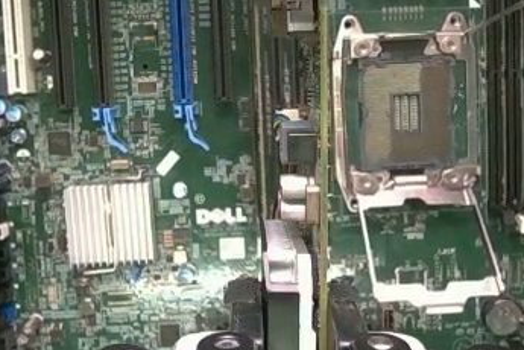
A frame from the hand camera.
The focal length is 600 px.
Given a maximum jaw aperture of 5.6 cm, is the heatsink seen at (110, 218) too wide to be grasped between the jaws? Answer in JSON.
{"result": false}
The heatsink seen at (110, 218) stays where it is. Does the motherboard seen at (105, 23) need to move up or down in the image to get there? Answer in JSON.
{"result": "down"}
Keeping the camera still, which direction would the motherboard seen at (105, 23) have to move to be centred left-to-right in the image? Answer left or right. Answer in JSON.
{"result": "right"}
